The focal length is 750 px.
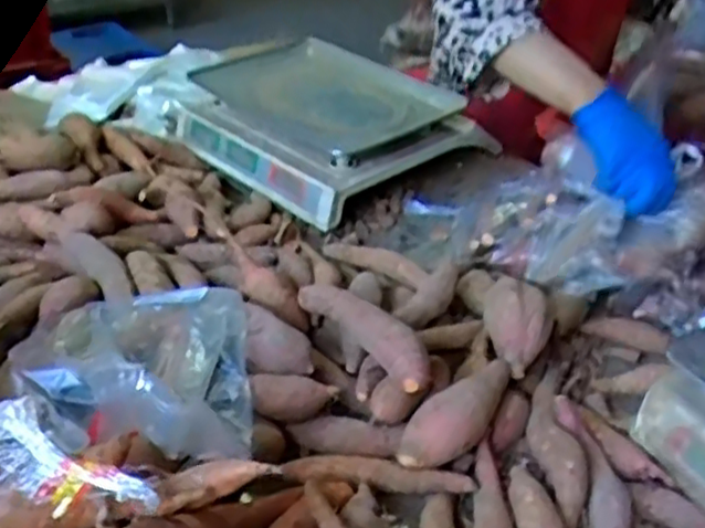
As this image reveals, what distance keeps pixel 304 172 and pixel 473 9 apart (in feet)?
0.883

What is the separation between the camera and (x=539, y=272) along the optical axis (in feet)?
2.560

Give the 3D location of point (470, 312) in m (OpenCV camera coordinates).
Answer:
(0.122, 0.050, 0.780)

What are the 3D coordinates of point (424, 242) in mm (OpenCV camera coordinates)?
(88, -26, 916)

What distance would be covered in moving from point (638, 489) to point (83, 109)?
0.932m

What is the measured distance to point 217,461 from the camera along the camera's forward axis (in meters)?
0.493

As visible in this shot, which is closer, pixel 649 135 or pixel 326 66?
pixel 649 135

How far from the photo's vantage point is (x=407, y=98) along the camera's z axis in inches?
41.21

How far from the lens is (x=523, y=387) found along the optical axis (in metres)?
0.683

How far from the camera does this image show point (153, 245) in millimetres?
844

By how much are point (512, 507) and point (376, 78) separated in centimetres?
69.5

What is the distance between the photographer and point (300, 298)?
71.4 cm

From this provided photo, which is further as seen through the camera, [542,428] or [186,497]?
[542,428]

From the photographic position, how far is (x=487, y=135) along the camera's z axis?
1053mm

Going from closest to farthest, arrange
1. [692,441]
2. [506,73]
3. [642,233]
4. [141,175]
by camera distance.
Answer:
[692,441] < [642,233] < [506,73] < [141,175]

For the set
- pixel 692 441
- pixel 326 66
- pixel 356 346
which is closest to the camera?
pixel 692 441

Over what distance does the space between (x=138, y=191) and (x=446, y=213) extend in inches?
14.93

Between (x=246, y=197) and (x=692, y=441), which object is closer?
(x=692, y=441)

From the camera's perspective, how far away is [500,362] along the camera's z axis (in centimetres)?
66.2

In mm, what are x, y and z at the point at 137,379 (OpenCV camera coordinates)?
(-130, 70, 457)

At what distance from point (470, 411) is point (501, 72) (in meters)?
0.442

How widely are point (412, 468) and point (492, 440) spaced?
0.262ft

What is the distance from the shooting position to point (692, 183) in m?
0.776
